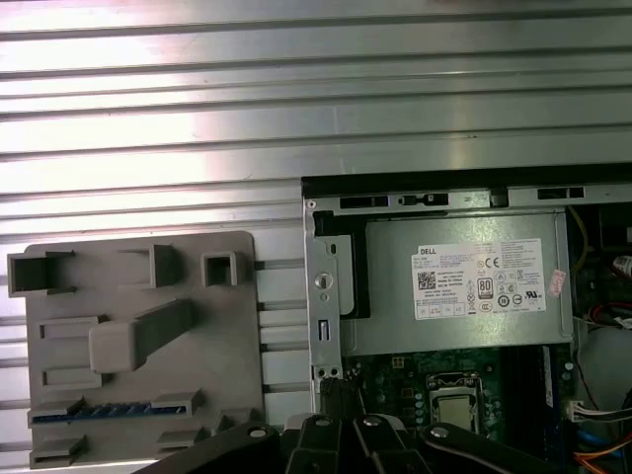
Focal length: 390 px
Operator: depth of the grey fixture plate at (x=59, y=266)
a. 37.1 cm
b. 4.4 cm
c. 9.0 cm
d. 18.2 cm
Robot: a
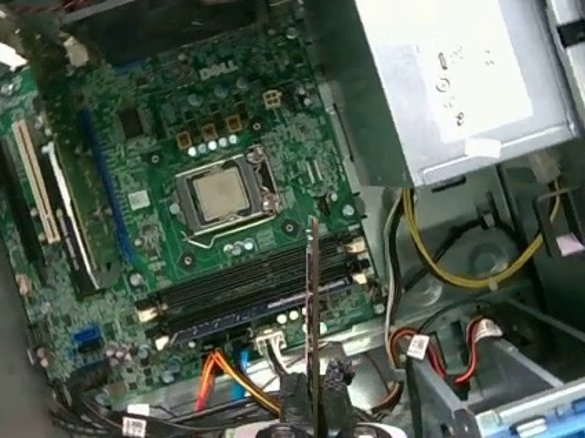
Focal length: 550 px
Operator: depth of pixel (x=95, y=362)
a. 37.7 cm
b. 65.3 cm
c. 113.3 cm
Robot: a
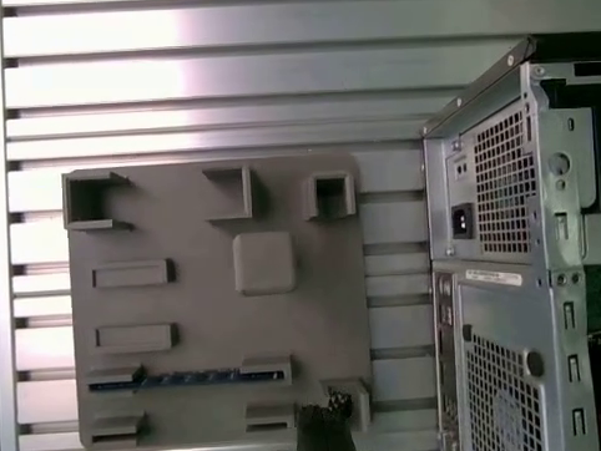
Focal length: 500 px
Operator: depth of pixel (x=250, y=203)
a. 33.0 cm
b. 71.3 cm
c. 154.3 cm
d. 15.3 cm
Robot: a
